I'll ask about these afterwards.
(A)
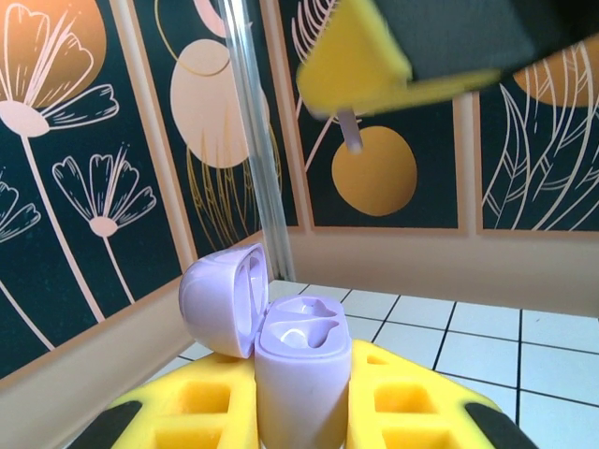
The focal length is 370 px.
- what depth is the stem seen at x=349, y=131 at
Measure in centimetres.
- 13.7cm
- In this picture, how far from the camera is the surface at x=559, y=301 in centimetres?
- 63.5cm
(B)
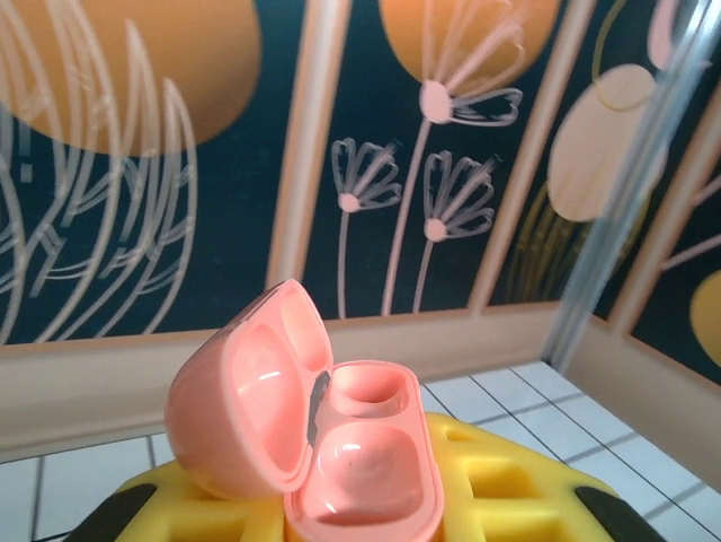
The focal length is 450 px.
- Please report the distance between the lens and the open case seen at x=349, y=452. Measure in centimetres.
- 7.3cm
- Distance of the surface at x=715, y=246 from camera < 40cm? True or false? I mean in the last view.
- false
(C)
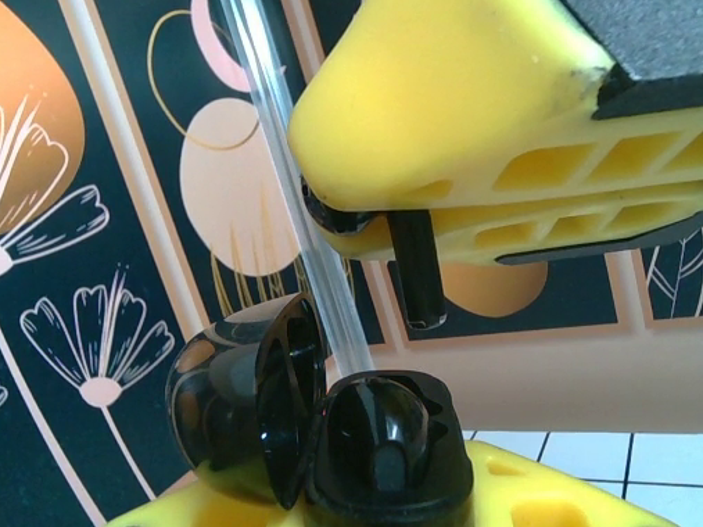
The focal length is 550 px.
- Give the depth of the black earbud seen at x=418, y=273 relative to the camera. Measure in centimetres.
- 8.1cm
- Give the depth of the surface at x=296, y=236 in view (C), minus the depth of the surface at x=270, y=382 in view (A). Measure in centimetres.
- 78.7cm
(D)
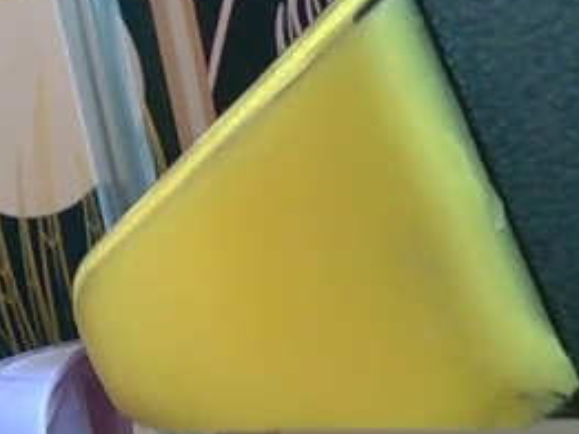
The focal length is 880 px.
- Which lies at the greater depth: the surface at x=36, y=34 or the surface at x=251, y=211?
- the surface at x=36, y=34
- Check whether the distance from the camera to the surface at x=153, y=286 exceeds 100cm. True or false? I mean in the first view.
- false
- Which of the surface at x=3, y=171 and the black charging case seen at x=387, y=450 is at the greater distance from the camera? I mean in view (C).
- the surface at x=3, y=171
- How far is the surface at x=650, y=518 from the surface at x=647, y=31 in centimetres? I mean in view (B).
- 67.5cm
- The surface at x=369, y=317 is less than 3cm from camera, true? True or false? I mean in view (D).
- false
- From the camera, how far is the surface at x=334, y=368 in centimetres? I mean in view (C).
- 89.0cm
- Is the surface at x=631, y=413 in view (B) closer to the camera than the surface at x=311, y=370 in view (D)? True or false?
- false
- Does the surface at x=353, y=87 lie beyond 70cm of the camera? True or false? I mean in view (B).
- false
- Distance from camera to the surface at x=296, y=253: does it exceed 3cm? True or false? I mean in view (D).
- true
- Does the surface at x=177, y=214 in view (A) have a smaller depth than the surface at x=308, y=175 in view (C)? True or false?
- false
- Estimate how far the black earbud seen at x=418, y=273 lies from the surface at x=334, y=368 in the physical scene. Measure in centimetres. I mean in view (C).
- 82.8cm
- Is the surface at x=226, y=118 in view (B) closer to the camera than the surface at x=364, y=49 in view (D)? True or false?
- false
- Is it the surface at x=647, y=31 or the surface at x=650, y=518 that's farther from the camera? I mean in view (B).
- the surface at x=647, y=31
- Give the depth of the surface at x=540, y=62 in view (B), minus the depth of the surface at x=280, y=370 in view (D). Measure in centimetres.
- 51.6cm
